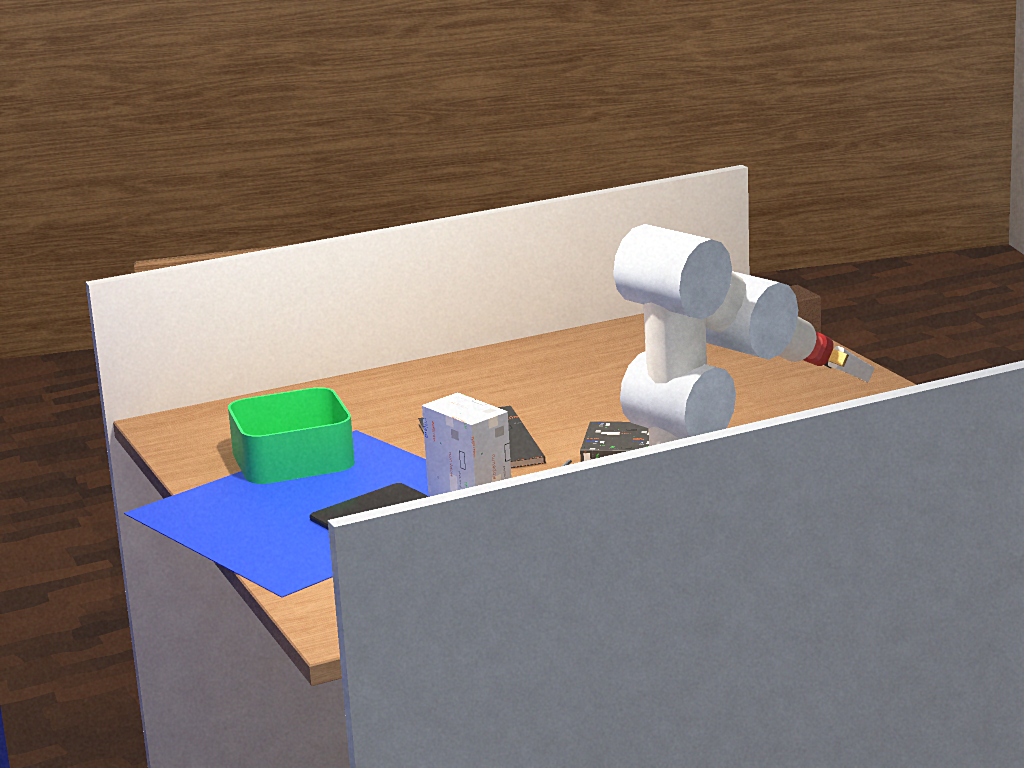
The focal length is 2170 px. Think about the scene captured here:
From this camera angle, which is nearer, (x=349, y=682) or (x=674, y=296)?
(x=349, y=682)

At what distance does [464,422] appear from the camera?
2.74 m

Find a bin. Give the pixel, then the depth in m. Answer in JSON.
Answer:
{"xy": [293, 445], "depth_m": 3.007}

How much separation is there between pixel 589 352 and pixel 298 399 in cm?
52.8

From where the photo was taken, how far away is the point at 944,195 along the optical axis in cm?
660.0

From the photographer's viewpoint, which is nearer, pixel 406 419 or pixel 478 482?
pixel 478 482

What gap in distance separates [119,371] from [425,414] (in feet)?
2.15

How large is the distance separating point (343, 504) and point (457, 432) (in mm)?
240

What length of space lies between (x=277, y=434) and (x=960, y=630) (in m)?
0.96

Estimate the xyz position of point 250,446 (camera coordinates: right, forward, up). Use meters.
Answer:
(-0.361, 2.998, -0.086)

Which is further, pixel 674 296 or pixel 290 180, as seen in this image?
pixel 290 180

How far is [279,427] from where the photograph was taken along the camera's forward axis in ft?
10.36

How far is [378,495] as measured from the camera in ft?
9.63

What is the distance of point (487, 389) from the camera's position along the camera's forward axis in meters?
3.31

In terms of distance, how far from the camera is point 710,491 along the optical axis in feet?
8.09

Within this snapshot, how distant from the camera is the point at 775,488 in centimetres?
250.5

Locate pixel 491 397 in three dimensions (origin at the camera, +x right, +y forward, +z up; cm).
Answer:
(-3.1, 328.3, -2.0)

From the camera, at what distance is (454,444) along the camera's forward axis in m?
2.77
